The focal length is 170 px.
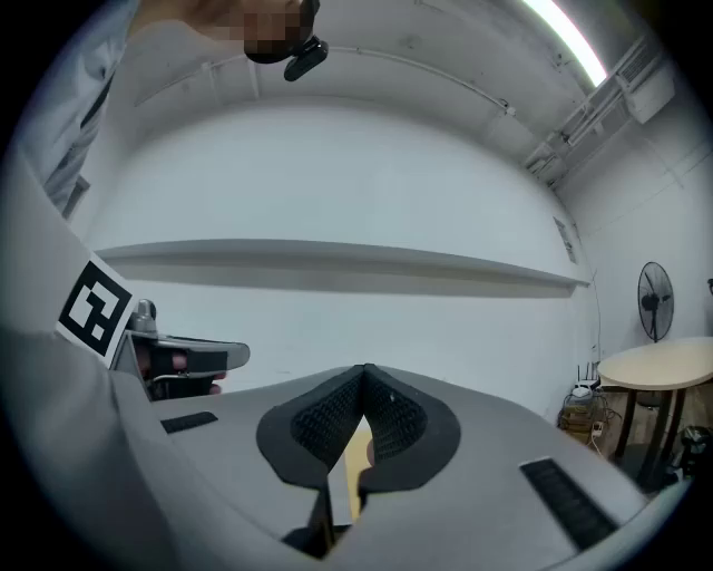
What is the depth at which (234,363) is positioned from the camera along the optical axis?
13.9cm

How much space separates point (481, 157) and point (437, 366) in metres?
1.76

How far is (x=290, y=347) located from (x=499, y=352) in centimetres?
112.7

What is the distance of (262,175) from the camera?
556mm

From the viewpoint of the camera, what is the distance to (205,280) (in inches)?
24.21

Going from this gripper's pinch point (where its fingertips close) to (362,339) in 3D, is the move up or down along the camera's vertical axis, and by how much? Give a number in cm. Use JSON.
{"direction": "down", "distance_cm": 18.5}

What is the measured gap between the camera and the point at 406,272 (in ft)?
2.65

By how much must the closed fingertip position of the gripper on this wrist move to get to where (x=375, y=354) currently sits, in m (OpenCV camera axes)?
(0.079, 0.248, 0.568)

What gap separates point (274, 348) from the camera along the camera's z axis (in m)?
0.61

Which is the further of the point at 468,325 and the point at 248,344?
the point at 468,325

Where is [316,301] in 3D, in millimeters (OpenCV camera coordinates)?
(-176, 80, 693)

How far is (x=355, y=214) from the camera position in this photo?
64.0 centimetres

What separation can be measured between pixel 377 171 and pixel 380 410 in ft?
2.90

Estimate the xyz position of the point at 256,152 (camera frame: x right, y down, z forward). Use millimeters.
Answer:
(-445, -569, 557)

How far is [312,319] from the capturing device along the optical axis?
670mm

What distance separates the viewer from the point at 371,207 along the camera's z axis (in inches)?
26.12

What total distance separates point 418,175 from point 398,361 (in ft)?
3.10

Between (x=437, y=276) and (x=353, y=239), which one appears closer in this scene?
(x=353, y=239)

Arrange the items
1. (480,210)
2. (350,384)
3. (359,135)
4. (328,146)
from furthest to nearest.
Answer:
(480,210), (359,135), (328,146), (350,384)

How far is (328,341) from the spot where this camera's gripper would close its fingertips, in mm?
592

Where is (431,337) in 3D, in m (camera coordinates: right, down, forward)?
(0.344, 0.258, 0.738)

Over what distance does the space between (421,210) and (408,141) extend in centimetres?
59.9

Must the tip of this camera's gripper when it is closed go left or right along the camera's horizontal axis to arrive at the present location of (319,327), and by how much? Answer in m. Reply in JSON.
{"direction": "left", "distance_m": 0.155}

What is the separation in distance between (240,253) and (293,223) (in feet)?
1.03

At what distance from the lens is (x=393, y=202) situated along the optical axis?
69.8 centimetres

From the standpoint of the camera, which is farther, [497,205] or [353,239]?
[497,205]

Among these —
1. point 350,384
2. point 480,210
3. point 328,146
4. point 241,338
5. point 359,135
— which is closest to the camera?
point 350,384
